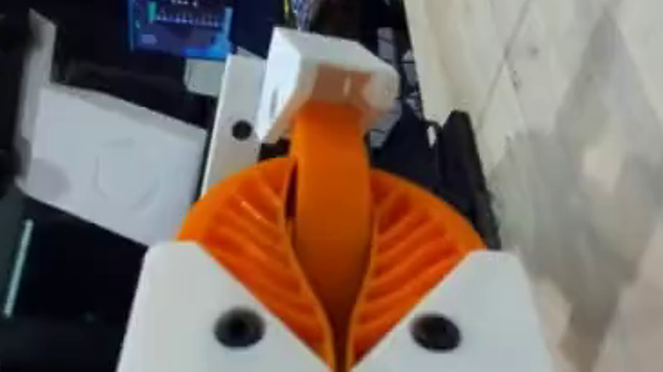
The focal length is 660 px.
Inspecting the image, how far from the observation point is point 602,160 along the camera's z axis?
0.324 meters

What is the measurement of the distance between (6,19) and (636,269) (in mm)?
288

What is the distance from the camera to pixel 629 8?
0.313 meters

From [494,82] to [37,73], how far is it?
0.286m

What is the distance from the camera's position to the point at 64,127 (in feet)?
0.954

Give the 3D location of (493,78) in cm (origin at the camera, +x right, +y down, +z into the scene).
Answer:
(10.9, -7.2, 44.6)

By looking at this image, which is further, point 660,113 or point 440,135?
point 440,135

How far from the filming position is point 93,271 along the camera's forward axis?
3920 millimetres

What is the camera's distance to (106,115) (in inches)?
11.32

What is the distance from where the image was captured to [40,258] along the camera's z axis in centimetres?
386.2

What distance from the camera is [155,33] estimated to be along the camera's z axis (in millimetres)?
1916

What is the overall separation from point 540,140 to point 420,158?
190 mm

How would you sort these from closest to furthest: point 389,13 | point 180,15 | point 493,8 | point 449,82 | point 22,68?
point 22,68, point 493,8, point 449,82, point 389,13, point 180,15

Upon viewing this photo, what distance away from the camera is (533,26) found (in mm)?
400

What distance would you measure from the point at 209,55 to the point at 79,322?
7.868 ft

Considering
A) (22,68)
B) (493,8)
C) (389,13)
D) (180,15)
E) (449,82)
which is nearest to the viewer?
(22,68)

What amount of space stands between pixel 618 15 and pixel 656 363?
0.162 m

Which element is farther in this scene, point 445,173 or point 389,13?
point 389,13

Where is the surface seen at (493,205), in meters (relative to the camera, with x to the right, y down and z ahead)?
(0.104, 0.013, 0.430)

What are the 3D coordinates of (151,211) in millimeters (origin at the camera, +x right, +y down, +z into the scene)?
(-80, 11, 293)

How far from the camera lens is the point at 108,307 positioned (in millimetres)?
3865

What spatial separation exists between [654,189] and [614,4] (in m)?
0.098

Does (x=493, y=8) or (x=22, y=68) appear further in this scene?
(x=493, y=8)
